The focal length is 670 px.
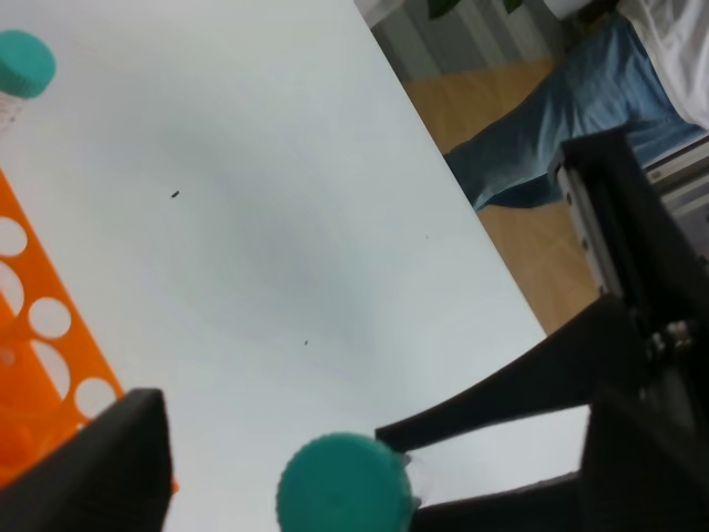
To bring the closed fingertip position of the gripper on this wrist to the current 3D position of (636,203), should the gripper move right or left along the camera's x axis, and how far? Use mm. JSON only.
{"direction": "right", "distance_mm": 70}

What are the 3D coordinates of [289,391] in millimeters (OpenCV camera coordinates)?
(-39, 67, 373)

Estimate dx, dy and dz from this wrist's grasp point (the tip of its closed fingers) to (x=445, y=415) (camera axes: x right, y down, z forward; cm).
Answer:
(1.8, 0.7, 4.7)

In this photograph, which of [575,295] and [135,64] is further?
[575,295]

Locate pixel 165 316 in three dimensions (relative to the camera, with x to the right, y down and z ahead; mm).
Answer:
(-97, 23, 335)

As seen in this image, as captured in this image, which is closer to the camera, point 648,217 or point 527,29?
point 648,217

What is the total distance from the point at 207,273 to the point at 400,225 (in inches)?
7.51

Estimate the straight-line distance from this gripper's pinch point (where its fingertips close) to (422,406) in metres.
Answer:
0.33

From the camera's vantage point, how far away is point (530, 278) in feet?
7.69

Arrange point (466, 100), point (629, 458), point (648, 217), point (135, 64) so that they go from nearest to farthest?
point (629, 458) → point (648, 217) → point (135, 64) → point (466, 100)

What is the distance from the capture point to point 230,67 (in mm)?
442

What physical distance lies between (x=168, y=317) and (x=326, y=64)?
0.27 metres

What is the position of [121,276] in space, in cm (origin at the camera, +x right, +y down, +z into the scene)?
(-11.6, 0.3, 32.6)

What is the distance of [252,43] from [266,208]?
5.14 inches

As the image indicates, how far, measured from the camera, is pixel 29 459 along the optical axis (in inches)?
9.39

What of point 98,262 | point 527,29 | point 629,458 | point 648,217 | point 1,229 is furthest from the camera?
point 527,29

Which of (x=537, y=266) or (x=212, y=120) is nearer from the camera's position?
(x=212, y=120)

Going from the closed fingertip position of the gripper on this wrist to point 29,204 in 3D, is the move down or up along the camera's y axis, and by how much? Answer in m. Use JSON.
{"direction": "up", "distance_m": 0.060}

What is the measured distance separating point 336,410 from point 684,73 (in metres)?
0.76

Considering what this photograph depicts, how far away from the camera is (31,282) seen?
24.6 cm

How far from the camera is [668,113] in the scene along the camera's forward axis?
960mm

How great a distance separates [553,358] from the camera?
17.0 cm

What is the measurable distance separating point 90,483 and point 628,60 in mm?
965

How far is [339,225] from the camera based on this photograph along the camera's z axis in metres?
0.46

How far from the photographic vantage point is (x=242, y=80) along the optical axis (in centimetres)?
44.6

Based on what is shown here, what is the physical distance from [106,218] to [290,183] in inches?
5.39

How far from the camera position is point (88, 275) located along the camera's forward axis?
31.5 centimetres
